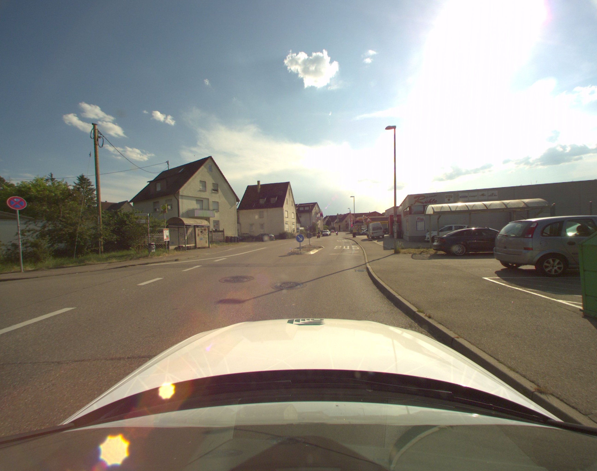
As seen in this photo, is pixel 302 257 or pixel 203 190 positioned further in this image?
pixel 203 190

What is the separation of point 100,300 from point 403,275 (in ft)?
27.4

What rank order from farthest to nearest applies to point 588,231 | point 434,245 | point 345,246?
point 345,246, point 434,245, point 588,231

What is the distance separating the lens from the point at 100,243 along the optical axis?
15.8 metres

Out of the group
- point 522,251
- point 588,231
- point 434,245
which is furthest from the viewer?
point 434,245

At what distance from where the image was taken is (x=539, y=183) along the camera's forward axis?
1909 cm

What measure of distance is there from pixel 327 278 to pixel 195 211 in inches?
997

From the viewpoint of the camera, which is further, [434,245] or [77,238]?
[77,238]

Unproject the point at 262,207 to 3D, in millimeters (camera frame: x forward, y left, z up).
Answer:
(47428, 8519, 5560)

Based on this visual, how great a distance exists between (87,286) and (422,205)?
2443cm

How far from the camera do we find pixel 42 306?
16.8 feet

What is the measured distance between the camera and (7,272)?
10389 mm

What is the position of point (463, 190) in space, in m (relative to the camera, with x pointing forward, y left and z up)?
(20.93, -15.02, 4.06)

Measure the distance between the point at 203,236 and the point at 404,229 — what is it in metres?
23.2

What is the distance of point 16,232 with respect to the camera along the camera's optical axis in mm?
14326

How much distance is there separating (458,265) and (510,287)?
3443 mm

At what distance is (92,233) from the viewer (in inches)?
677

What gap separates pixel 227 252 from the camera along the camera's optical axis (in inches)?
729

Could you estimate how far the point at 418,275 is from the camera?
7068 mm

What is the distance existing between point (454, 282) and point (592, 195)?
23293mm

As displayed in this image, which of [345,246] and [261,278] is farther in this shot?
[345,246]

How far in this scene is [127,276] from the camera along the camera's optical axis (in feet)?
28.9

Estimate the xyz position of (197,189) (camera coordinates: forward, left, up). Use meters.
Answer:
(29.36, 13.78, 5.79)
